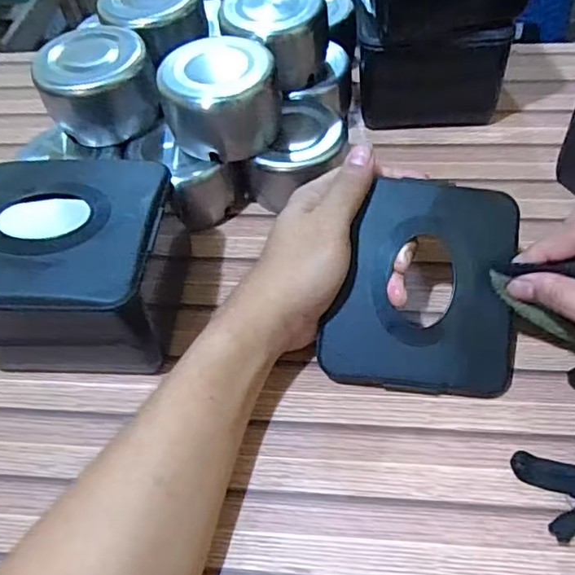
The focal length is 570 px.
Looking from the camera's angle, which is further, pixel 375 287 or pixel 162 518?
pixel 375 287

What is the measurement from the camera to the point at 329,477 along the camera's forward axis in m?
0.322

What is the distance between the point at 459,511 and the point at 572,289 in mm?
136

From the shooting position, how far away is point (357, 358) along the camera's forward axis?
1.126ft

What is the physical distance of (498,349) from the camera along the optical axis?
34.0 centimetres

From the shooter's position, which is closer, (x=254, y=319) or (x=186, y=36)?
(x=254, y=319)

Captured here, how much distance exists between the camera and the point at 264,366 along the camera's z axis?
12.99 inches

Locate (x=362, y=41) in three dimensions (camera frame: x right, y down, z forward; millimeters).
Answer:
(58, -189, 448)

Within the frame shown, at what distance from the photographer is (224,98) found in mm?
401

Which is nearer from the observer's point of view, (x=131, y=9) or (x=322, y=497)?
(x=322, y=497)

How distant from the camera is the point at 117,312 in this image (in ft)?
1.053

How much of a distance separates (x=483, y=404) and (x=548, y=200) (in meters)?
0.180

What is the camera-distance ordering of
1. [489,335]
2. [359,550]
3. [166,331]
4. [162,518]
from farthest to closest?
[166,331], [489,335], [359,550], [162,518]

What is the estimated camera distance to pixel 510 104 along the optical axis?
505mm

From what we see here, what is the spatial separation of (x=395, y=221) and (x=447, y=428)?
0.424ft

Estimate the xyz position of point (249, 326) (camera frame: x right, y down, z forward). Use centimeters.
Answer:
(-2.1, 2.2, 32.4)

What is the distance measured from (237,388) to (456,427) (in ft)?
0.435

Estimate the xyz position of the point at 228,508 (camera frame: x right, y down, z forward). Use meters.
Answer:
(-0.032, 0.121, 0.310)

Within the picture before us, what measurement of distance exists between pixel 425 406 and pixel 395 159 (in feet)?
0.695

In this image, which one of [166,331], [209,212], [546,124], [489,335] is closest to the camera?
[489,335]

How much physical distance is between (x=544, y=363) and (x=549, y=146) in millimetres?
209

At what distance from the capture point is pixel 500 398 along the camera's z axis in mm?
343

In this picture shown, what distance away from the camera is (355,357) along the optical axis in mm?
343
